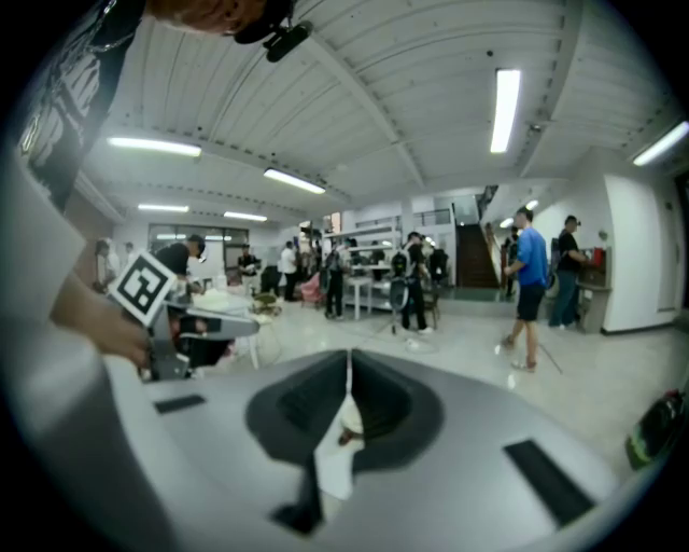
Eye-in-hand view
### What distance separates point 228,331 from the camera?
roughly 0.18m

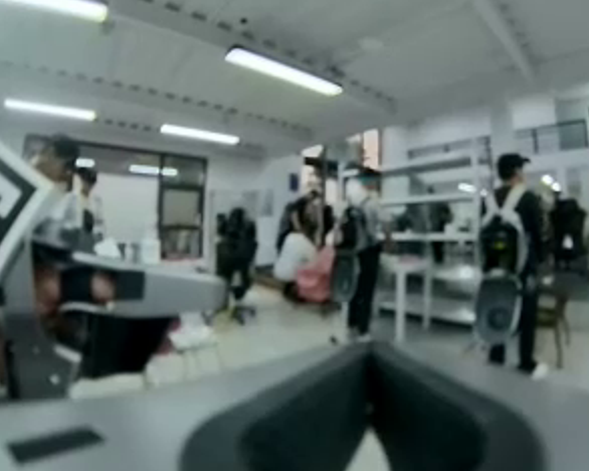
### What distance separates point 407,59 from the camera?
roughly 2.70m

